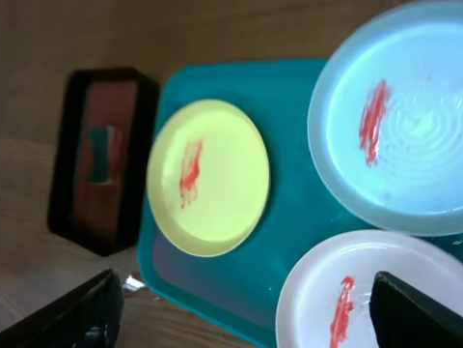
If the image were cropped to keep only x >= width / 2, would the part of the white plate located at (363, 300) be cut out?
No.
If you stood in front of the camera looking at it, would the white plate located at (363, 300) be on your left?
Yes.
